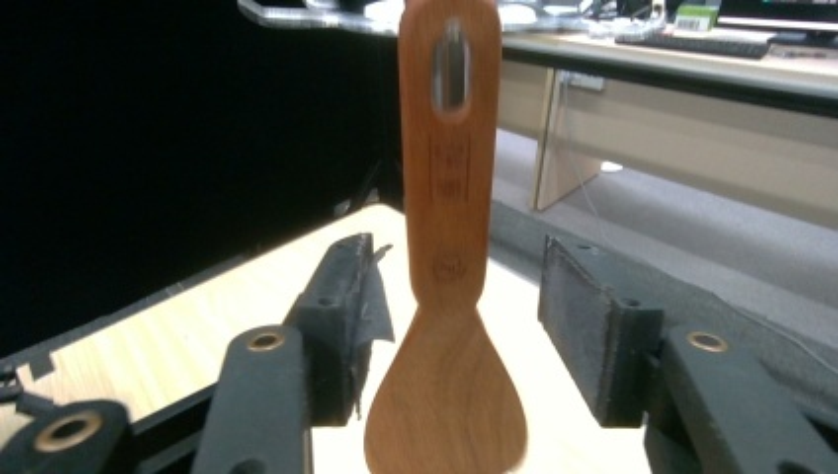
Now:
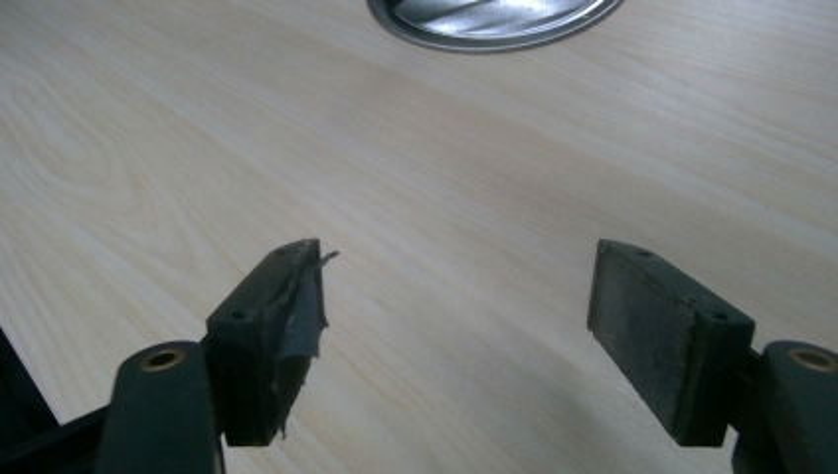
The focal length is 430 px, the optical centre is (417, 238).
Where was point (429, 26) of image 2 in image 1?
out of view
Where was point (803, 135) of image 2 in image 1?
out of view
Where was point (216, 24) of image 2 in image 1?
out of view
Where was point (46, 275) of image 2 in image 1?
out of view
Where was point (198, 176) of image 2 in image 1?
out of view
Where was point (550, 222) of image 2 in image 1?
out of view
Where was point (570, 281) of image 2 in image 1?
out of view
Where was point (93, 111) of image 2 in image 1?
out of view
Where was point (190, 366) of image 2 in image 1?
on the gripper
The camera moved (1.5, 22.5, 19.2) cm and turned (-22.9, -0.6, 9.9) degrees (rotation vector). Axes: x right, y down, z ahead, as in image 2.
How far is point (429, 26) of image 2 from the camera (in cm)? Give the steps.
Same point in image 1: out of view, so can't triangulate
Depth by eye ≈ 21.8 cm
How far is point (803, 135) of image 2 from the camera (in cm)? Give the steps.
Same point in image 1: out of view, so can't triangulate
Depth by eye ≈ 15.7 cm
